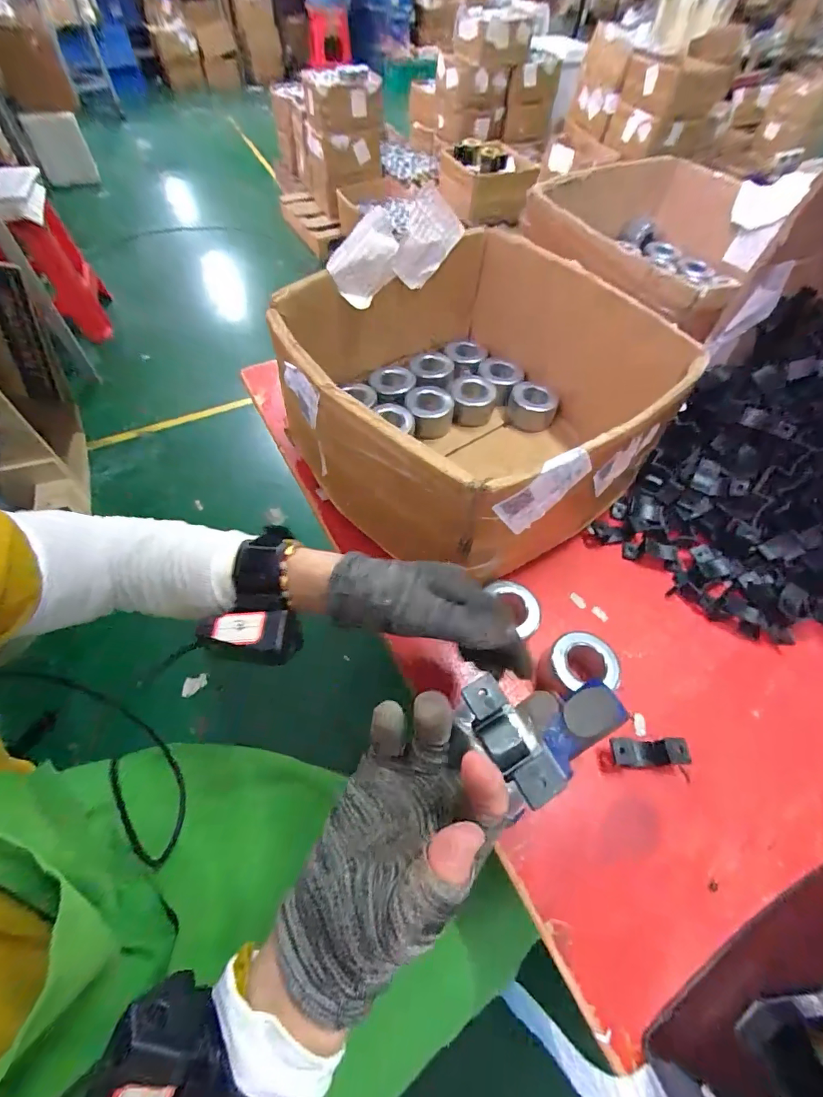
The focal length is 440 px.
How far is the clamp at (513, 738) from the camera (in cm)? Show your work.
Endpoints: (483, 674), (552, 799)
Real size ≈ 7.5 cm
Size in the image = sqrt((552 - 483)^2 + (799 - 674)^2) = 143 px
Depth = focal length * real size / size in the image = 440 * 7.5 / 143 = 23.1 cm
